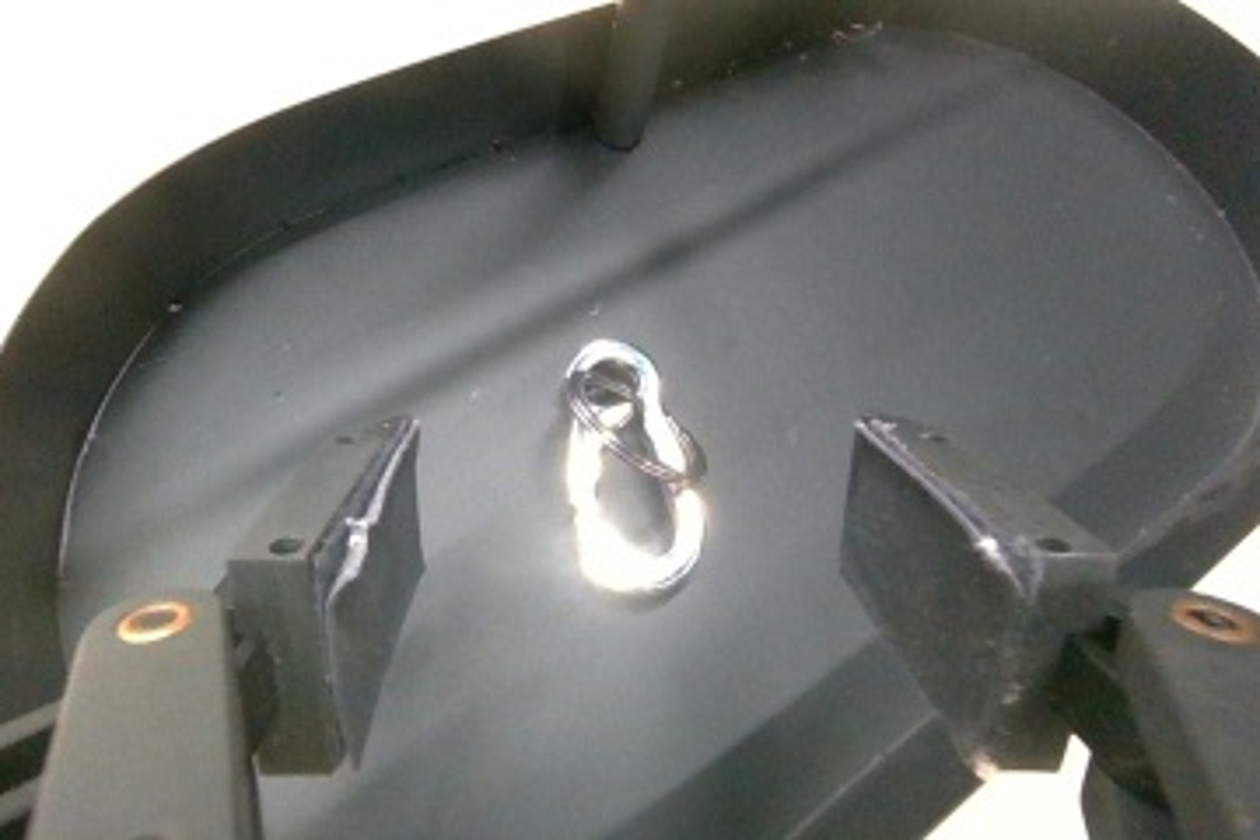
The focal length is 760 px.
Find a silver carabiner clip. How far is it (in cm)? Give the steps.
Pixel: (614, 383)
Endpoints: (637, 351), (637, 593)
Size in the image = 593 - 351 = 242 px
Real size: about 5.0 cm
Depth = focal length * real size / size in the image = 760 * 5.0 / 242 = 15.7 cm
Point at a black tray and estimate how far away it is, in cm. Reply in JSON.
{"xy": [943, 218], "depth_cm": 19.2}
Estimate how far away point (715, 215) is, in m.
0.181
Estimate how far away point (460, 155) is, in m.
0.176
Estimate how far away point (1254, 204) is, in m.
0.202
